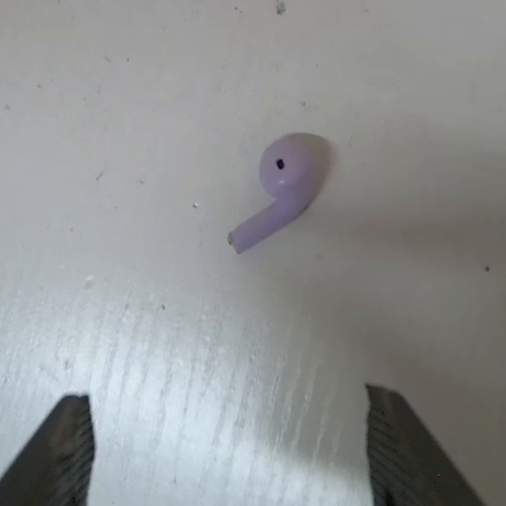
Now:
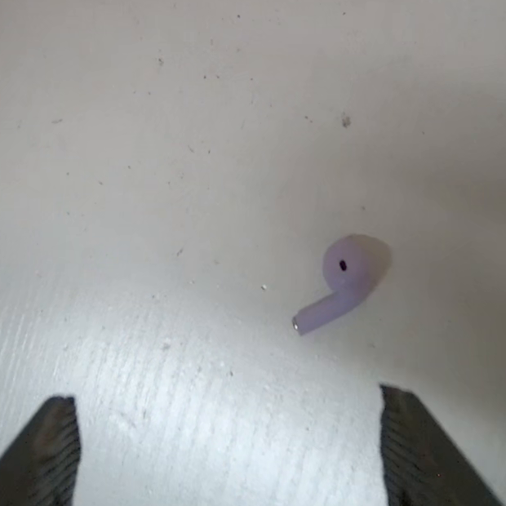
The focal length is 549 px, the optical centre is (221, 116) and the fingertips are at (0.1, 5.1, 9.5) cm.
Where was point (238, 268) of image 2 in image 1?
[165, 186]
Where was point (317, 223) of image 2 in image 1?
[251, 125]
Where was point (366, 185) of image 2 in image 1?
[306, 78]
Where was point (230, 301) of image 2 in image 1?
[158, 225]
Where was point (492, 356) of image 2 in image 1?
[458, 248]
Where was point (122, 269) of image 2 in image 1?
[36, 203]
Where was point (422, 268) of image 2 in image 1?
[370, 159]
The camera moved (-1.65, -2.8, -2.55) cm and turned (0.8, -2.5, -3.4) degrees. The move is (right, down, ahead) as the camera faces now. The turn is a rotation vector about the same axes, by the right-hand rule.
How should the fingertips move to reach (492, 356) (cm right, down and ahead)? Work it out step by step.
Same point in image 1: (458, 248)
Lens distortion: small, but non-square pixels can throw off triangulation
Depth by eye ~ 16.3 cm
Right of the camera ~ 8.0 cm
Down from the camera ~ 6.7 cm
From the fingertips = (right, down, depth) - fingertips = (8.0, 6.7, 16.3) - (0.1, 5.1, 9.5) = (7.9, 1.6, 6.8) cm
Would closing now pinch that exact spot? no
